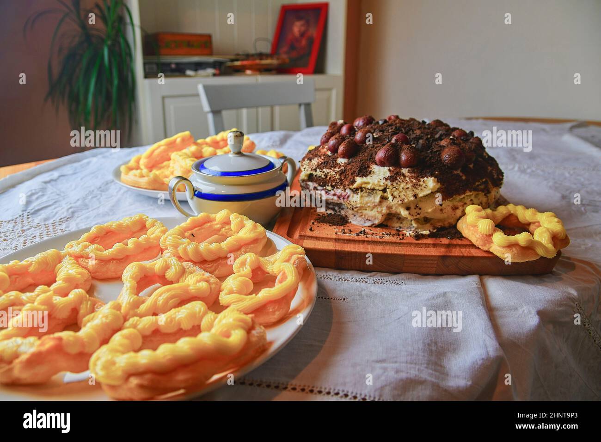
Question: Which is greater in size, the chocolate cake or the sugar bowl lid?
Answer: the chocolate cake

Question: Longest side of the white sugar bowl — how long, in centimetres?
Answer: about 13.7 centimeters

